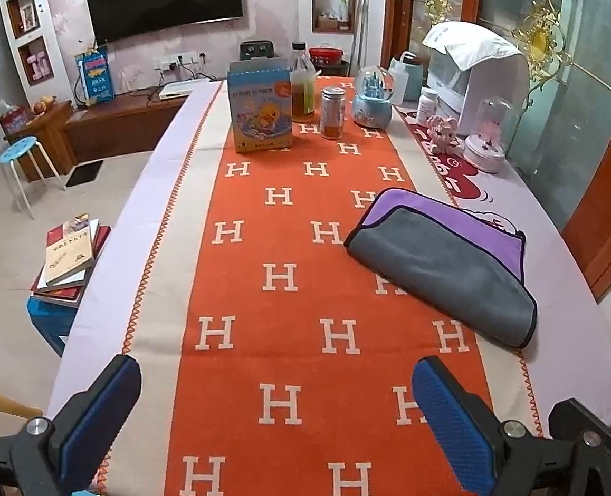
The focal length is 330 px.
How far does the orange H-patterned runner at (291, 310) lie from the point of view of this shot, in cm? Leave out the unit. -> 40.0
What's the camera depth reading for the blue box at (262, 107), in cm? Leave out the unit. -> 58.7
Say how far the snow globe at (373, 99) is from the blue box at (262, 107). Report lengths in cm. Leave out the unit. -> 28.0
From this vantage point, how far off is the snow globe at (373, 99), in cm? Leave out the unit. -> 70.1
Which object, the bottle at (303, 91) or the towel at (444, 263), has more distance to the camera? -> bottle
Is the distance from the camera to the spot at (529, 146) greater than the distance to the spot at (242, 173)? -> Yes.
